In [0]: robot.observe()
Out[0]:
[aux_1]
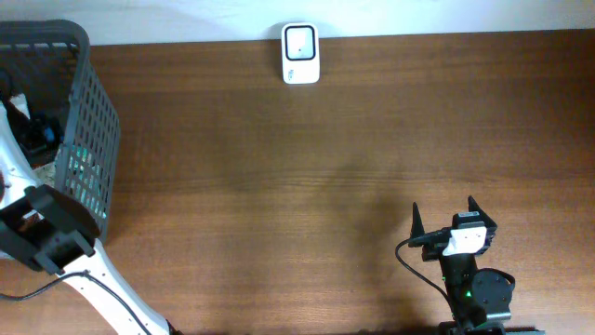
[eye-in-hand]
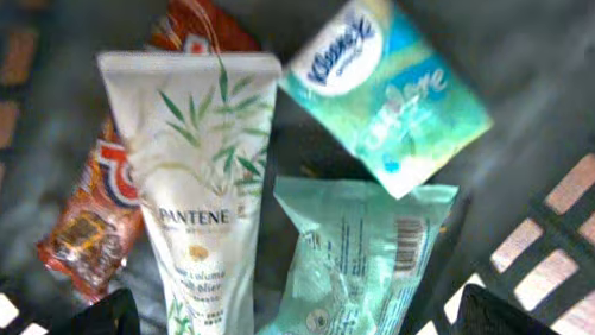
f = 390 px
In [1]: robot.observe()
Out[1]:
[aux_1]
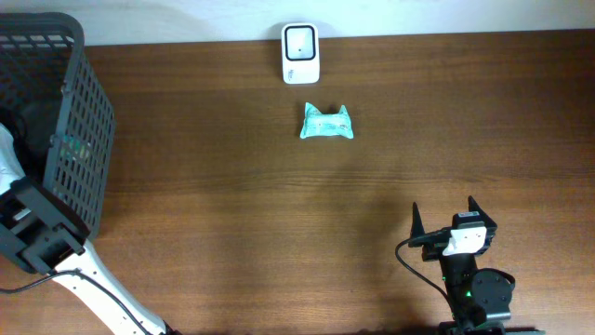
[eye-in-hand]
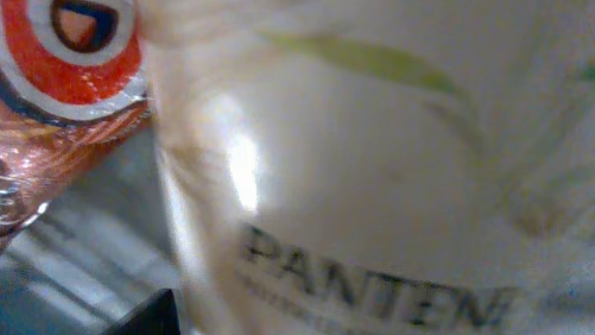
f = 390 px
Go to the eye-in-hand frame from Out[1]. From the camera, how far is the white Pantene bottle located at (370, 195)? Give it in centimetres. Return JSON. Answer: {"estimate_cm": 8.0}
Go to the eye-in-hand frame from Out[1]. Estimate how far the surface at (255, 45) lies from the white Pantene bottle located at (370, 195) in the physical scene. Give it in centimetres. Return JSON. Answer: {"estimate_cm": 3.8}
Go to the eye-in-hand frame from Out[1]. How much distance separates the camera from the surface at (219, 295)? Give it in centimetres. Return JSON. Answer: {"estimate_cm": 8.6}
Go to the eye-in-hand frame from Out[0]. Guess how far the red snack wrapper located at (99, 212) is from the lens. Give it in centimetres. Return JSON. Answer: {"estimate_cm": 19.1}
